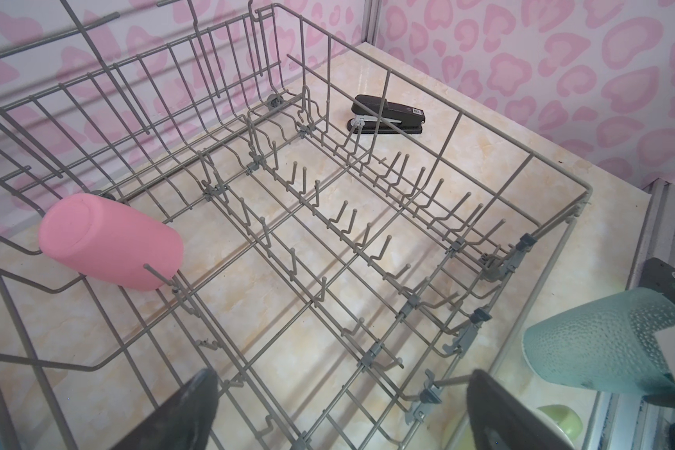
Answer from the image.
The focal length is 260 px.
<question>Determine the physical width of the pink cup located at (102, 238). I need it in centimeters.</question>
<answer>7.1 cm</answer>
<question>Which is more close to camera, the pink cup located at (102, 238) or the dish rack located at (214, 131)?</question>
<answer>the pink cup</answer>
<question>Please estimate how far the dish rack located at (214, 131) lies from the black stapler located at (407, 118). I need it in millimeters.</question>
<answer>364 mm</answer>
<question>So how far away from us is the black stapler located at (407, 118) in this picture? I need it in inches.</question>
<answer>20.1 in</answer>
